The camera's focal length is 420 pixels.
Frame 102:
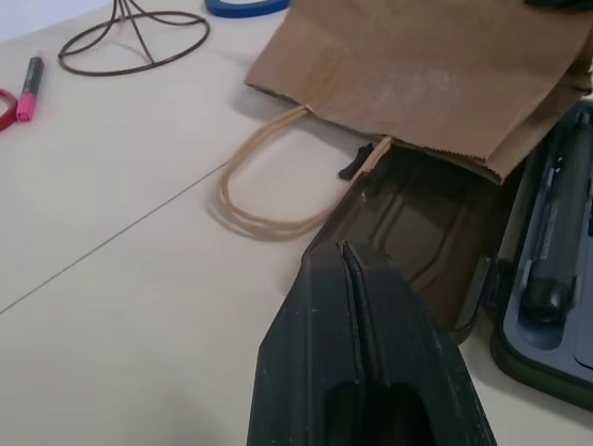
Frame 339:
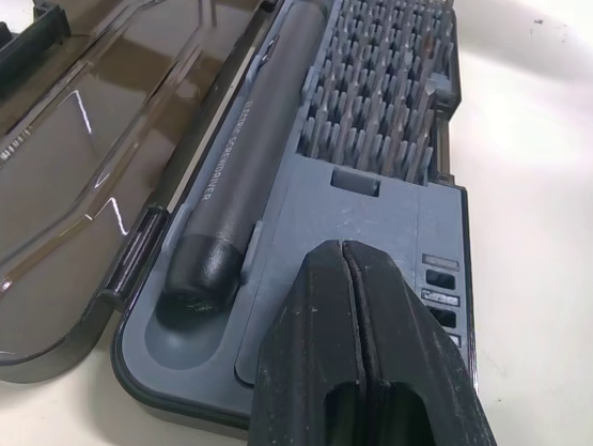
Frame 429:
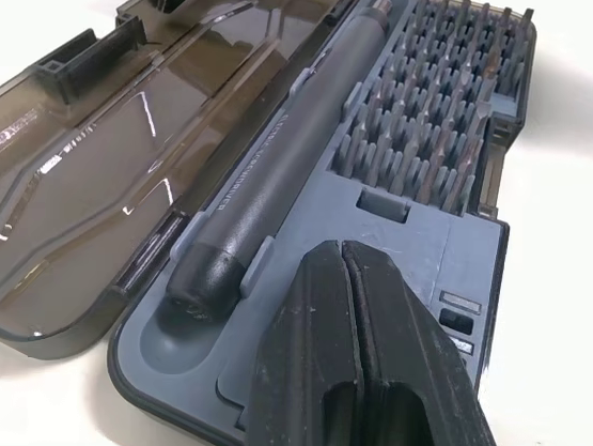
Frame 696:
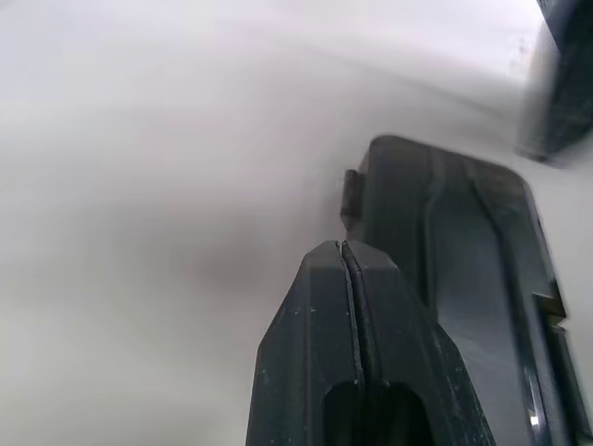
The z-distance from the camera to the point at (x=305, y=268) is 76mm.
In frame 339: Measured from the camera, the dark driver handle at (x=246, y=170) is 109mm away.
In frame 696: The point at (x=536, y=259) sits 145mm from the camera.
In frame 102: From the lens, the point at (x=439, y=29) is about 265mm away.
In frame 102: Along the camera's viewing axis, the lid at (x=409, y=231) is 217mm out.
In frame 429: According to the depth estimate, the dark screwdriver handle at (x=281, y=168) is 113mm from the camera.
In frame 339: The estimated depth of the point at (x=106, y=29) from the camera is 171mm.
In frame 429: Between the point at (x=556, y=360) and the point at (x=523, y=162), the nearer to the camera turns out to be the point at (x=556, y=360).
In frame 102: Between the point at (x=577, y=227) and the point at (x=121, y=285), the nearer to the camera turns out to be the point at (x=577, y=227).
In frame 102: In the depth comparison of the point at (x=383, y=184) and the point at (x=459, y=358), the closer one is the point at (x=459, y=358).
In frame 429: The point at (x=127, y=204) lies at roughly 128mm from the camera.
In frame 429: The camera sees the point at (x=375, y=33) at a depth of 161mm.
